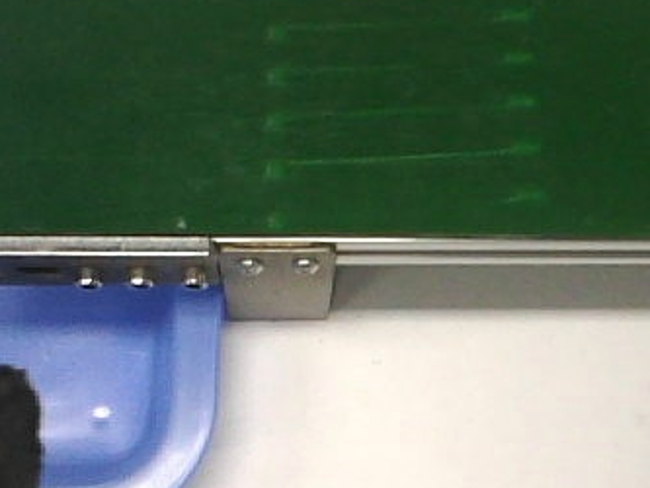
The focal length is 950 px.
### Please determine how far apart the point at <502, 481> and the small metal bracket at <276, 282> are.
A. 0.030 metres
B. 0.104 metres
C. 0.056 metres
B. 0.104 metres

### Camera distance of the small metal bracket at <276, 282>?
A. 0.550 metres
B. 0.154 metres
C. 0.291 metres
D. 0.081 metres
C. 0.291 metres

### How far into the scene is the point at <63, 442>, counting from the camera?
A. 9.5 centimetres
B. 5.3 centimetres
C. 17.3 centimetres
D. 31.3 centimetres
D. 31.3 centimetres

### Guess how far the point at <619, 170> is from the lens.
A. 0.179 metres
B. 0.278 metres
B. 0.278 metres

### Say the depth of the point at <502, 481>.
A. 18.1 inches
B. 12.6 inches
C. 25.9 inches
B. 12.6 inches

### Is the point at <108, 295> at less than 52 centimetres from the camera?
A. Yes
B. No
A. Yes

